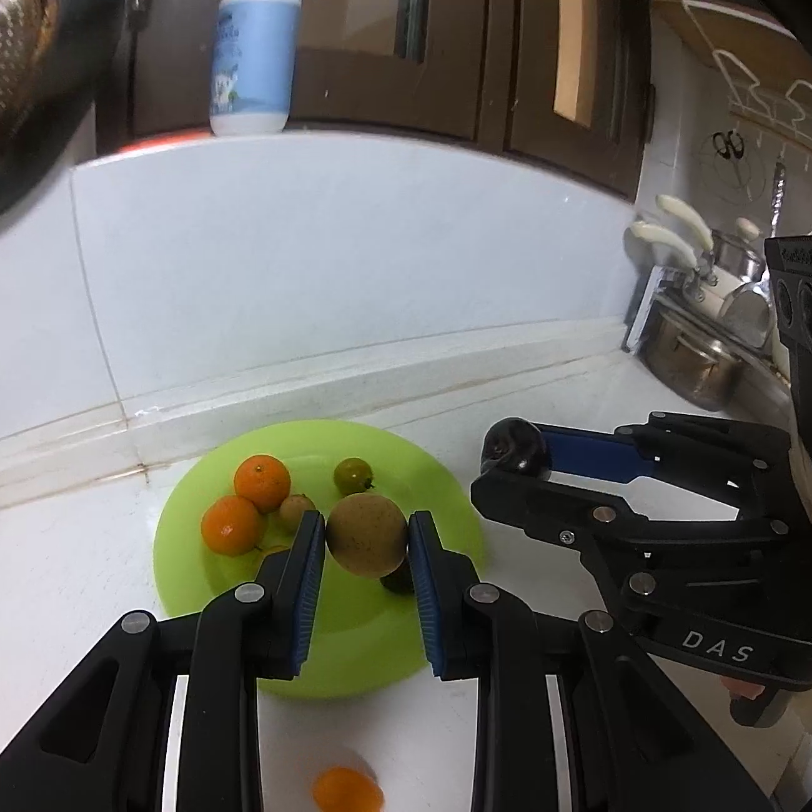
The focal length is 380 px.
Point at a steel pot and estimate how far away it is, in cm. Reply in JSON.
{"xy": [688, 359], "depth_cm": 42.7}
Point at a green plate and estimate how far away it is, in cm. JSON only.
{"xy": [365, 638], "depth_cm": 19.5}
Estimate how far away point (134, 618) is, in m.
0.064
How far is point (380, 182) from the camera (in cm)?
25.1
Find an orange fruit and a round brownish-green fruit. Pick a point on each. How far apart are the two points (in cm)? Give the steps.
Orange fruit: at (261, 480), depth ≈ 25.0 cm
Round brownish-green fruit: at (365, 528), depth ≈ 11.1 cm
Gap in the image plane ≈ 7.1 cm
Depth gap = 25.0 - 11.1 = 13.9 cm
Total distance = sqrt(gap in the image plane^2 + depth gap^2) = sqrt(7.1^2 + 13.9^2) = 15.6 cm
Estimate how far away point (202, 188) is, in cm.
20.1
